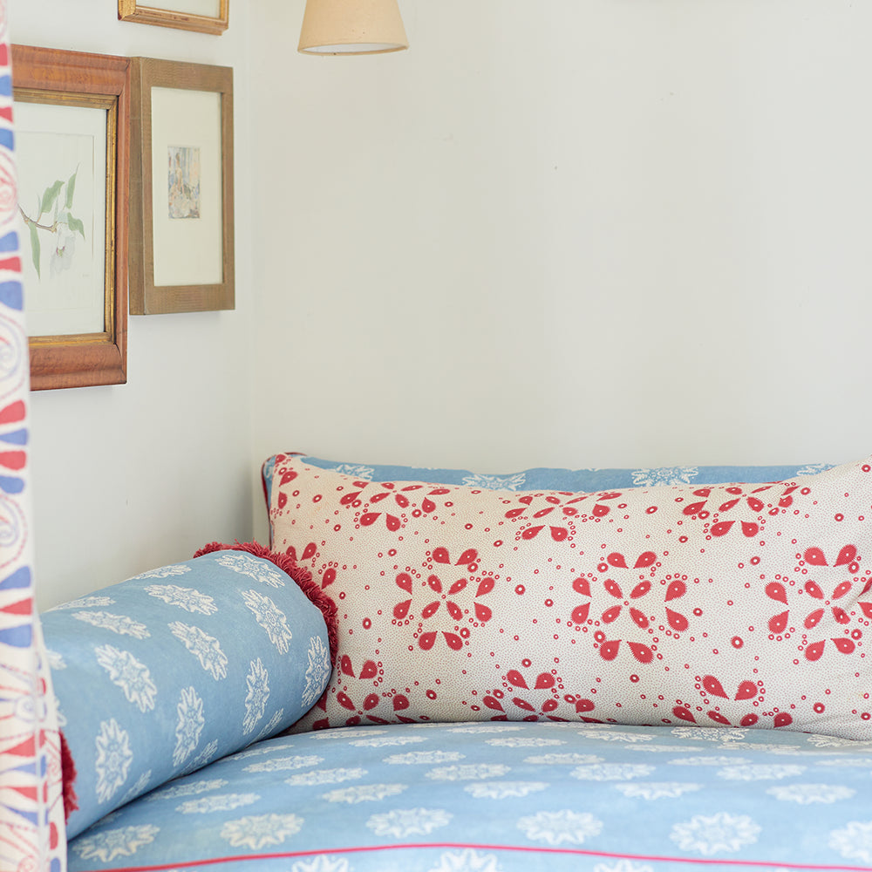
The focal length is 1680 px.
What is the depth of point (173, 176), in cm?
245.2
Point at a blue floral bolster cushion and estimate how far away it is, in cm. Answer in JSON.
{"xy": [180, 670], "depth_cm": 192.4}
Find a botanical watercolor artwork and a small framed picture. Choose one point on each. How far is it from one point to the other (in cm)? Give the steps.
Botanical watercolor artwork: at (62, 218), depth ≈ 219.6 cm
Small framed picture: at (72, 213), depth ≈ 221.4 cm
Difference in the image plane ≈ 1.3 cm
Depth difference = 221.4 - 219.6 = 1.8 cm
Distance = √(difference in the image plane² + depth difference²) = √(1.3² + 1.8²) = 2.2 cm
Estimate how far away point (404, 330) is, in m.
2.659
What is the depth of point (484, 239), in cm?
260.5
